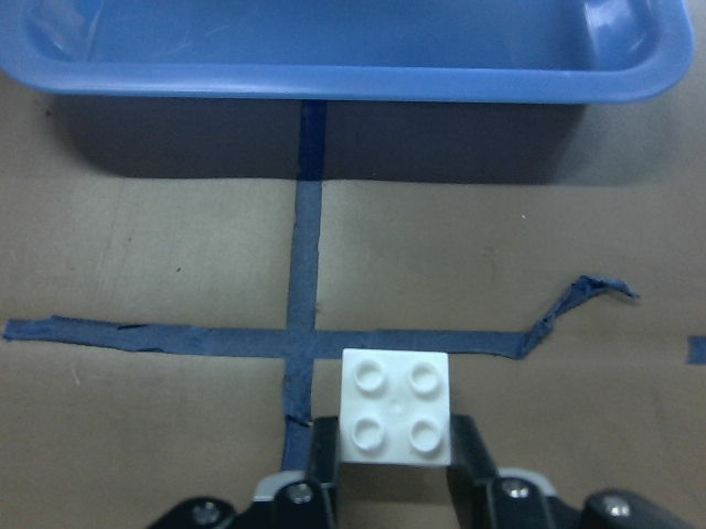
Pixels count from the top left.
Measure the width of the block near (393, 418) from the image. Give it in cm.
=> About 3.0 centimeters, judging by the image.
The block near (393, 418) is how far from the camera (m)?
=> About 0.142 meters from the camera.
